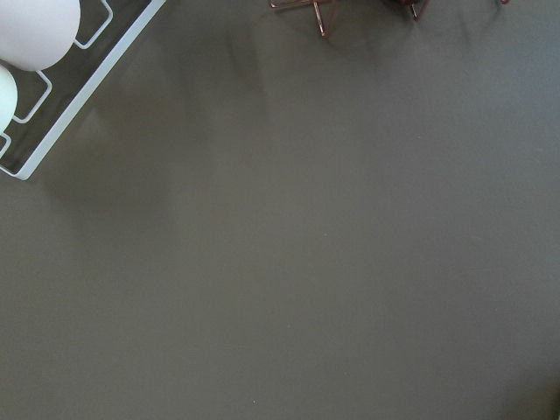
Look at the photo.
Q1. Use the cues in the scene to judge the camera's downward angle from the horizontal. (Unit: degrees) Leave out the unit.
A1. 80

